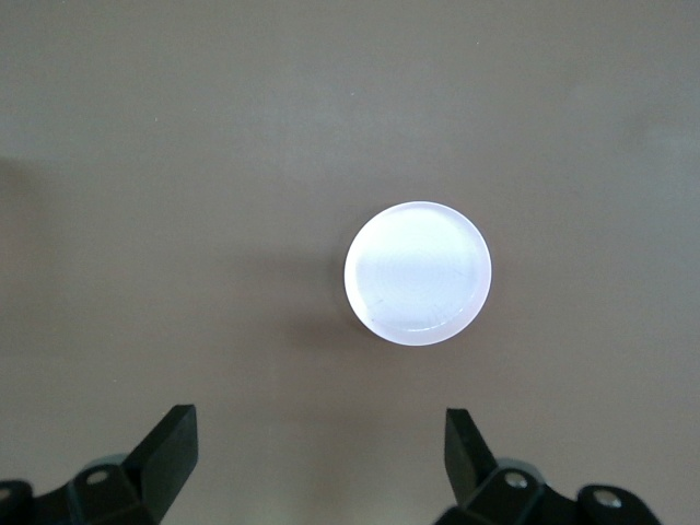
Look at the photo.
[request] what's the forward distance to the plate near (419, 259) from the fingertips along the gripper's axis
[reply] 38.0 cm.
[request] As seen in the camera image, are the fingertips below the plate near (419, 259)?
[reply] Yes.
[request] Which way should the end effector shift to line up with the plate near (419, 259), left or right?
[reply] Right.
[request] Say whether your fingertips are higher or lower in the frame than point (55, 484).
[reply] Higher.
